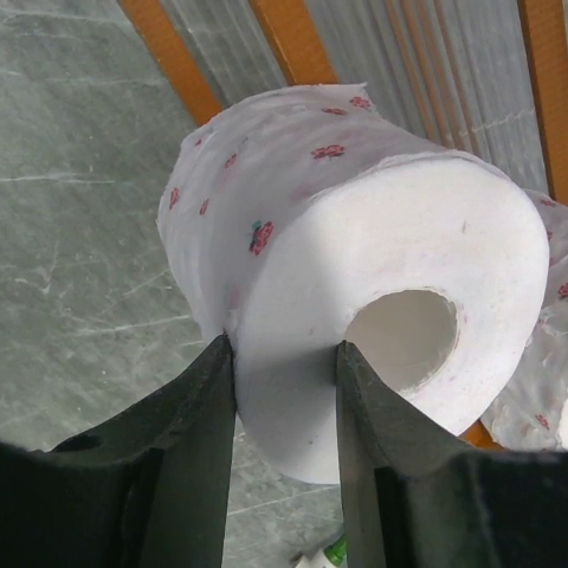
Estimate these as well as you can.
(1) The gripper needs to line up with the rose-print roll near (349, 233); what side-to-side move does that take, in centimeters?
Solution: Right 1.5 centimeters
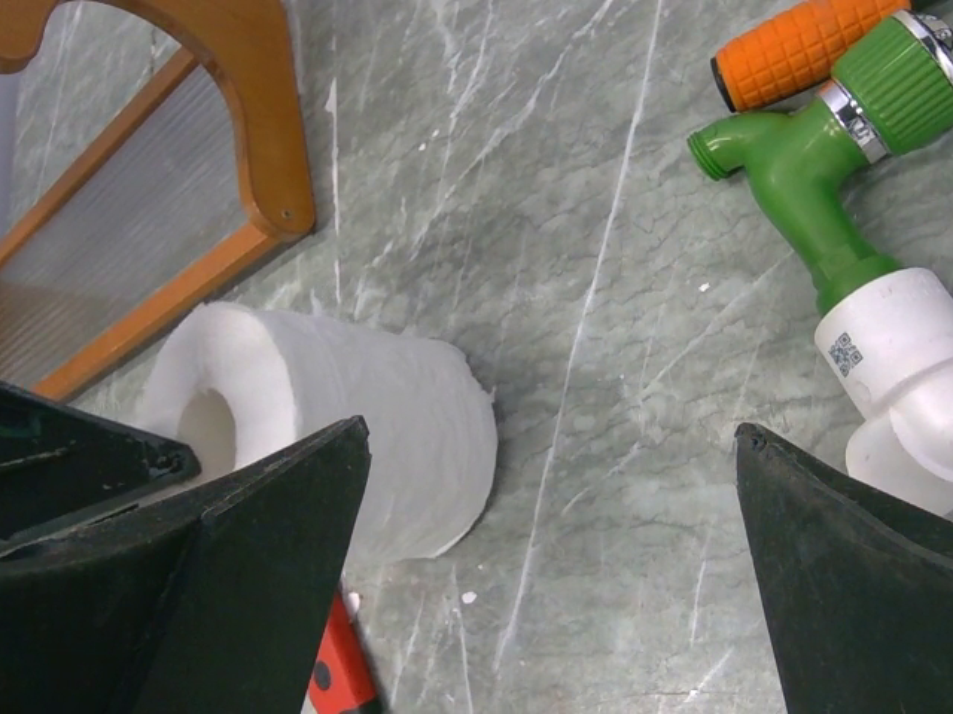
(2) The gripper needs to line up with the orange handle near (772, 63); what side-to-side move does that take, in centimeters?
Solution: Right 7.4 centimeters
